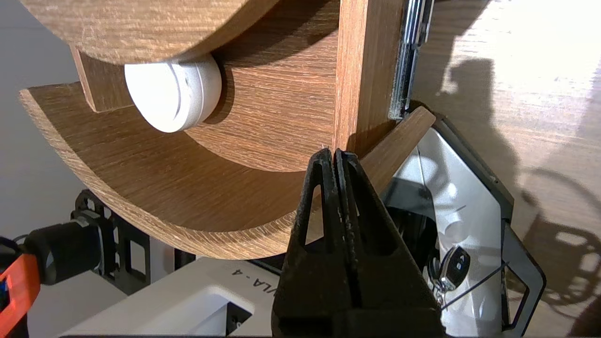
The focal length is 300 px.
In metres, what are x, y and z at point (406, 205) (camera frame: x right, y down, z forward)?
(0.180, 0.062, 0.518)

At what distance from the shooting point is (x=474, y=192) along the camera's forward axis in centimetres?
45.6

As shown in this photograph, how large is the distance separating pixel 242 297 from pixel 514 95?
0.618 metres

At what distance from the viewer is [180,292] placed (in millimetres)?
305

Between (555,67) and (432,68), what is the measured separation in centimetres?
21.2

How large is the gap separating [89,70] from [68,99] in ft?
0.102

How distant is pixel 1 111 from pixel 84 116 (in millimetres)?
577

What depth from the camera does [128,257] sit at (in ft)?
1.581

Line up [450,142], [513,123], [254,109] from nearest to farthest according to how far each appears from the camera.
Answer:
1. [254,109]
2. [450,142]
3. [513,123]

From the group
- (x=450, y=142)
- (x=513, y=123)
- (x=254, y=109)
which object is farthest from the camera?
(x=513, y=123)

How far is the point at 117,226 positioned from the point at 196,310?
0.271 metres

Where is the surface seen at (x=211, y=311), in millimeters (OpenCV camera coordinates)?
(-97, 152, 322)

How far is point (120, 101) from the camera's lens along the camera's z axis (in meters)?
0.269

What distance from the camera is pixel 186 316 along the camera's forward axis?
0.297 metres

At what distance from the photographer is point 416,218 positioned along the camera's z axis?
0.529 metres

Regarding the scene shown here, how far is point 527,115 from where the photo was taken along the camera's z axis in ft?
1.921

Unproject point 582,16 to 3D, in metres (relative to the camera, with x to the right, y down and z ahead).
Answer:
(0.466, -0.255, 0.495)

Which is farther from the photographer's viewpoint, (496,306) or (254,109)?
(496,306)

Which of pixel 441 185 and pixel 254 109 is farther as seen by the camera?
pixel 441 185

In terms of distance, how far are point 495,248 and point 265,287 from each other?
376 millimetres

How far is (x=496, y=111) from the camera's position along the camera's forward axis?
612 millimetres

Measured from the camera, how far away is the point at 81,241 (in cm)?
46.1

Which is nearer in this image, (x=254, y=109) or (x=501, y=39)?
(x=254, y=109)
